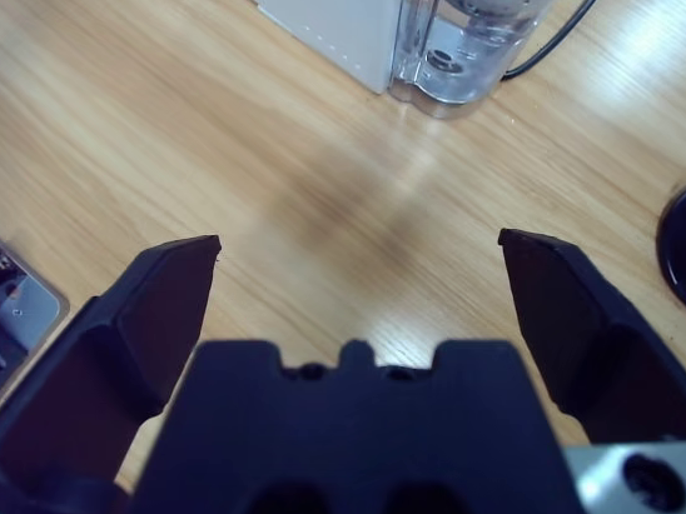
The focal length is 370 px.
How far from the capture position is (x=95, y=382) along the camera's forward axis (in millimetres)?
74

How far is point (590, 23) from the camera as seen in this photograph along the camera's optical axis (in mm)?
289

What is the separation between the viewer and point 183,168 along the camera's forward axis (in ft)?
0.956

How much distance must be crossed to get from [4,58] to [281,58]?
0.233 m

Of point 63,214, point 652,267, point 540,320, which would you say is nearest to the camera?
point 540,320

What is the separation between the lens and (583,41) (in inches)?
11.33

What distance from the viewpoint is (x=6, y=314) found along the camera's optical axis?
0.278 meters

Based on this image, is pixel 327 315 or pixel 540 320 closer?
pixel 540 320

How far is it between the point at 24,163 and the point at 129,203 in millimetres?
94

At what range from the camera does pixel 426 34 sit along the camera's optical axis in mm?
210

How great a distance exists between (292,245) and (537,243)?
0.204 meters

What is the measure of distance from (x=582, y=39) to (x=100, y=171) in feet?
1.296

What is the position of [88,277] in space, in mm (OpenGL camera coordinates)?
(-191, -15, -285)

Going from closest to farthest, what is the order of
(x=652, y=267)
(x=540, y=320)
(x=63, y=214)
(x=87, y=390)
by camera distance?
(x=87, y=390) → (x=540, y=320) → (x=652, y=267) → (x=63, y=214)

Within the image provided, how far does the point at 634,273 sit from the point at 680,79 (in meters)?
0.164

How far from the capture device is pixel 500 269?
0.273 m

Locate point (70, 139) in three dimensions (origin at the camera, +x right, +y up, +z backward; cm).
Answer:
(-21.4, 9.3, -29.8)

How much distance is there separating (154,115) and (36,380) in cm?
28.6

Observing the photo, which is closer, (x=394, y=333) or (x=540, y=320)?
(x=540, y=320)

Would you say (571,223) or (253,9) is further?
(253,9)

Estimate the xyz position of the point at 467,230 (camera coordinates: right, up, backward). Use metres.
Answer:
(0.094, 0.020, -0.277)

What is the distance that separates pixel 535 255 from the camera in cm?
9.9

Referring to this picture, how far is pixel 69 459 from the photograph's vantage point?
0.218 feet
